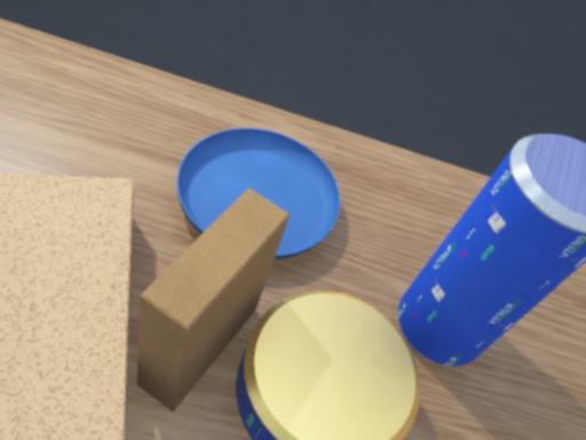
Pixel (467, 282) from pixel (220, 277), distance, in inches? Around 5 inches.
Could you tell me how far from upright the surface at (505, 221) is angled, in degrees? Around 0 degrees.
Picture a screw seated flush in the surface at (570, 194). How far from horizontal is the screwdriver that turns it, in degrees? Around 90 degrees.
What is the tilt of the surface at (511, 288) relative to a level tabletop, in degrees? Around 90 degrees.
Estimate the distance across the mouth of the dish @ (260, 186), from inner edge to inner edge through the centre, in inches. Around 4 inches.
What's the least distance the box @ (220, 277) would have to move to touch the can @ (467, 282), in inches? Around 3 inches.
